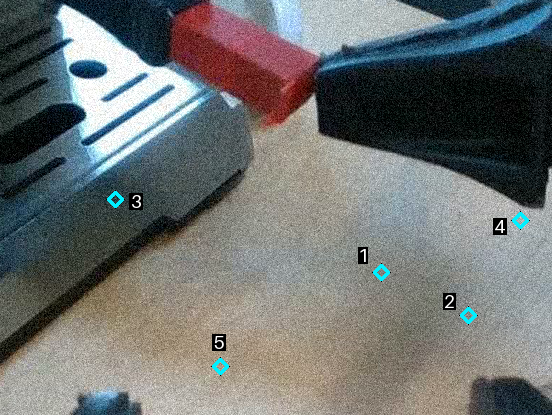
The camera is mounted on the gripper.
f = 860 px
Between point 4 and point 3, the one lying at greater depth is point 4.
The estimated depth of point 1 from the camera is seventeen inches.
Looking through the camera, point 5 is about fifteen inches away.
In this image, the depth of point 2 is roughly sixteen inches.
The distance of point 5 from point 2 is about five inches.
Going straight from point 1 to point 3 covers six inches.
